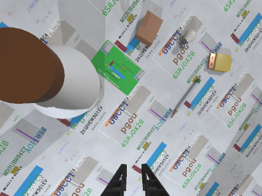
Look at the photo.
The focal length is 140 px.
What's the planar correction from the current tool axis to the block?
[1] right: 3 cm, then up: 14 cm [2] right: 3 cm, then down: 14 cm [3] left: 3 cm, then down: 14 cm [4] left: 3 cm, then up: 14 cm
[1]

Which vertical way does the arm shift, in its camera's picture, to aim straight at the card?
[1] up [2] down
[1]

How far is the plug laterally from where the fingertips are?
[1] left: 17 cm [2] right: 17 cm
[2]

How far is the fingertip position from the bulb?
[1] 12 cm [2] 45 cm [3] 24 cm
[3]

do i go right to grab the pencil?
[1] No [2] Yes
[2]

